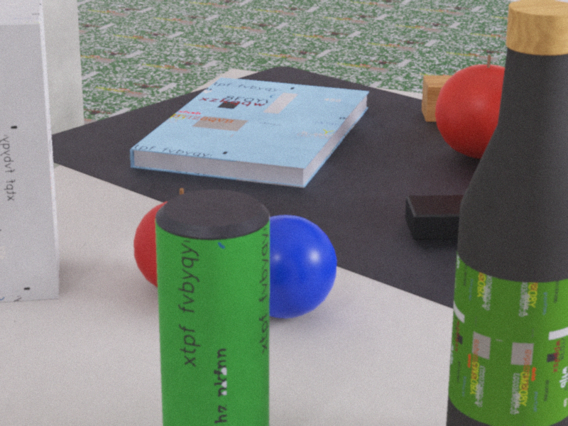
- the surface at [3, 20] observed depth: 723mm
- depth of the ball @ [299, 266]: 732mm
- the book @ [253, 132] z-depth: 1039mm
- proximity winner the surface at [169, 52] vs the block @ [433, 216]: the block @ [433, 216]
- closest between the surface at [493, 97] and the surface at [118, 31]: the surface at [493, 97]
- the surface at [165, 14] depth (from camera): 5265mm
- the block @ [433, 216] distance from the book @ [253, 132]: 225mm
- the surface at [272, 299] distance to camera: 738mm
